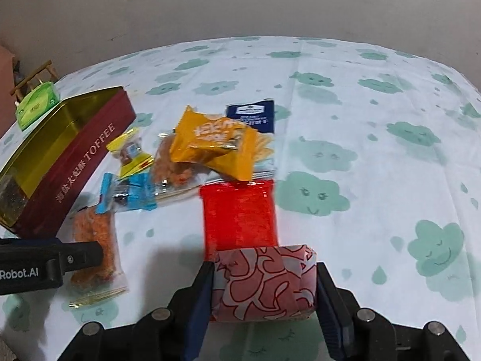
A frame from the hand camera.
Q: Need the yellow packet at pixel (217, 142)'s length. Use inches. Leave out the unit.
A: 2.6
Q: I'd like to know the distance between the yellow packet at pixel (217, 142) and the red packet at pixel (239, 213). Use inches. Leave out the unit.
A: 2.2
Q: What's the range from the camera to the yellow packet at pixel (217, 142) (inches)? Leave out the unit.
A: 7.2
